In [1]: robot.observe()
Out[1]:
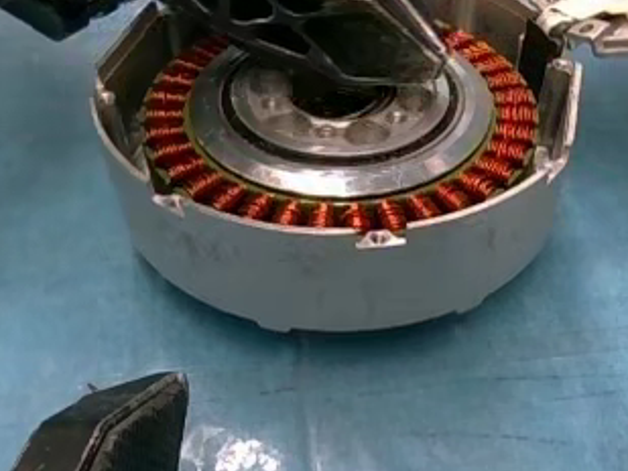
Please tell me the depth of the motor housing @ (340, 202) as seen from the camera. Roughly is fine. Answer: 14 cm
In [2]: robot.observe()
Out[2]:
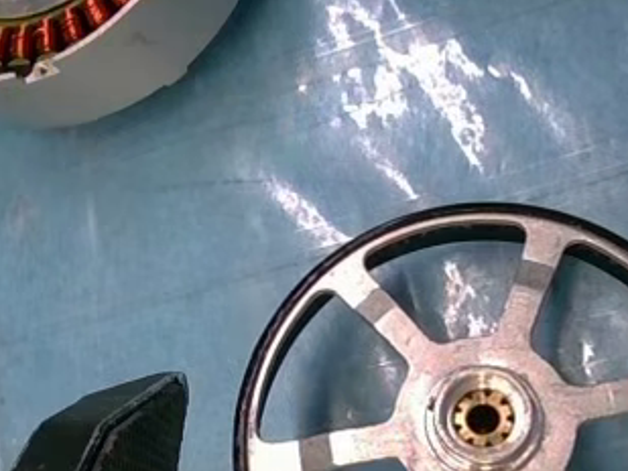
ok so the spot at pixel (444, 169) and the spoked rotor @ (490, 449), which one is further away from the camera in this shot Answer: The spot at pixel (444, 169)
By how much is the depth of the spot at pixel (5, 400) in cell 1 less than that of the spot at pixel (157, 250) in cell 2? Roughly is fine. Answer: 3 cm
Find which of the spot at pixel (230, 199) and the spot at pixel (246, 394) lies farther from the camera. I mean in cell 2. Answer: The spot at pixel (230, 199)
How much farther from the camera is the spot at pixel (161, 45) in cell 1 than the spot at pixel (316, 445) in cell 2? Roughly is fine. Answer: 5 cm
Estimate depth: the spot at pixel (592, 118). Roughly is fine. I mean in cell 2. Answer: 15 cm
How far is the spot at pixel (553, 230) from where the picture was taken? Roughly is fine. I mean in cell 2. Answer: 13 cm
